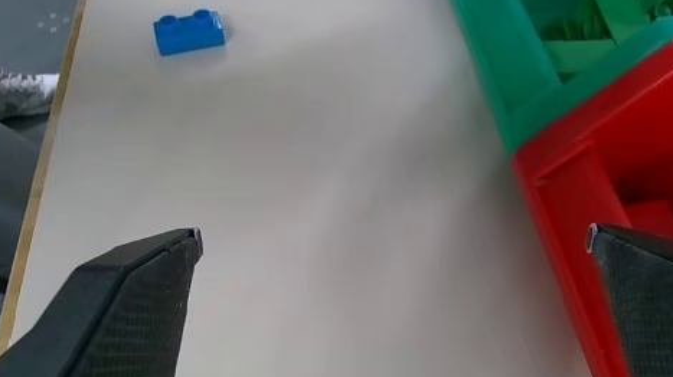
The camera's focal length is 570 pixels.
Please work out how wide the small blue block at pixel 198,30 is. Roughly 0.6 inches
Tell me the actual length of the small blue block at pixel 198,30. Roughly 1.2 inches
